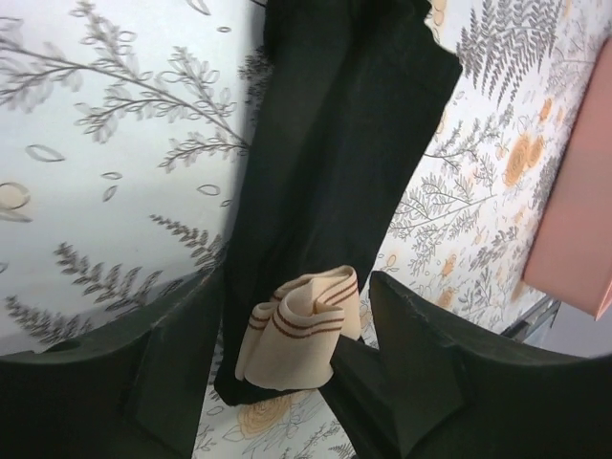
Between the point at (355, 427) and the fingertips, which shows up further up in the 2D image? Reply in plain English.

In the 2D image, the fingertips appear further up.

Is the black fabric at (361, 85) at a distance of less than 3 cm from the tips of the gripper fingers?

No

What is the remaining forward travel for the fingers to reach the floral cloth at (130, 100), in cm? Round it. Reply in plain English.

The along-axis distance from the fingertips to the floral cloth at (130, 100) works out to 2 cm.

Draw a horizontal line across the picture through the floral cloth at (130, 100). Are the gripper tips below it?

Yes.

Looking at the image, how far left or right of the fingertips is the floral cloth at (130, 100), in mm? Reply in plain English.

To be in line with the floral cloth at (130, 100), the fingertips should slide 48 mm left.

